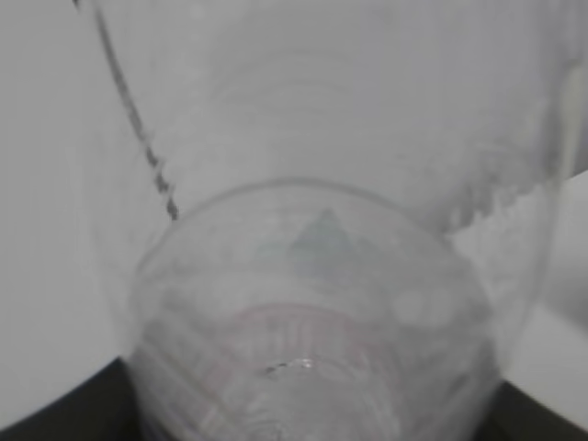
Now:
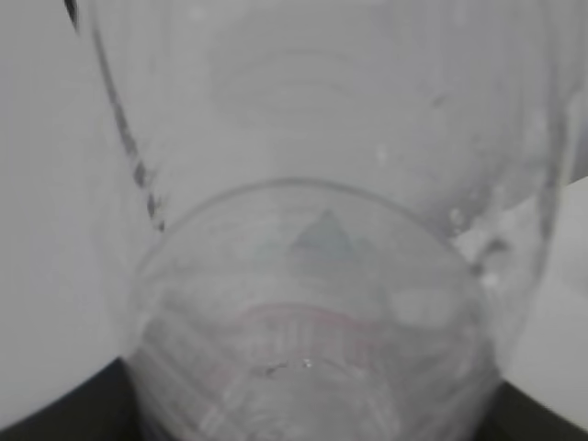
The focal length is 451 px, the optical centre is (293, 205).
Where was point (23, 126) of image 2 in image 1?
[39, 125]
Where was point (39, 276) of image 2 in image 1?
[66, 278]
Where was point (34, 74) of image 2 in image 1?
[47, 69]
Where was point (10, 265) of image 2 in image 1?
[36, 270]
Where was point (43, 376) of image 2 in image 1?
[76, 376]
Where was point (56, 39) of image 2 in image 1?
[67, 29]
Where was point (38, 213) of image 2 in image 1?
[60, 215]
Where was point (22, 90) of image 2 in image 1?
[36, 87]
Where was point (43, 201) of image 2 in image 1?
[65, 202]
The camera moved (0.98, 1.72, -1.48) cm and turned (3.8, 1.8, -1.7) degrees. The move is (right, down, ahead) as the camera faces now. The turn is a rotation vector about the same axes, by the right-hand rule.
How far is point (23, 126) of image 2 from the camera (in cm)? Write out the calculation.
Same point in image 1: (39, 125)
Lens distortion: small
Without the rotation = (39, 125) rotated by (-3.8, -1.8, 1.7) degrees = (25, 147)
Parallax in y = 147 - 126 = 21 px
Pixels from centre = 147 - 205 = -58 px
Depth = (focal length * move down - pixels from centre * move ahead) / parallax = (451 * 1.72 - (-58) * (-1.48)) / 21 = (775.72 - 85.84) / 21 = 689.88 / 21 = 32.9 cm
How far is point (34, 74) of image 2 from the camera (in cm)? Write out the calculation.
Same point in image 1: (47, 69)
Lens distortion: small
Without the rotation = (47, 69) rotated by (-3.8, -1.8, 1.7) degrees = (37, 92)
Parallax in y = 92 - 74 = 18 px
Pixels from centre = 92 - 205 = -113 px
Depth = (focal length * move down - pixels from centre * move ahead) / parallax = (451 * 1.72 - (-113) * (-1.48)) / 18 = (775.72 - 167.24) / 18 = 608.48 / 18 = 33.8 cm
